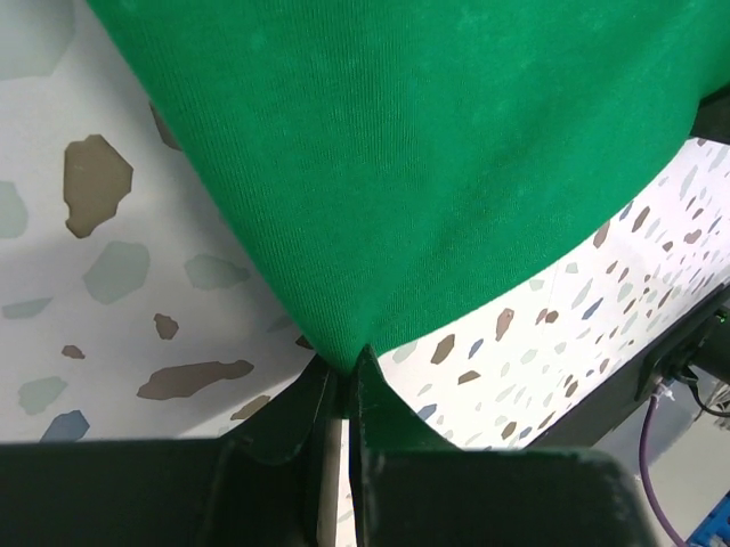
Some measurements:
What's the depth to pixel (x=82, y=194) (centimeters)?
8.5 centimeters
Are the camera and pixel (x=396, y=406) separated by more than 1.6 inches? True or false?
True
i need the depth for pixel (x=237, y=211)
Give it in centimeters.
10.0 centimeters
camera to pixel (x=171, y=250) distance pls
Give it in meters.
0.101 meters
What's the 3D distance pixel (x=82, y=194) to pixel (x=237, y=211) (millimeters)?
30 millimeters
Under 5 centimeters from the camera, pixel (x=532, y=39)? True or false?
False
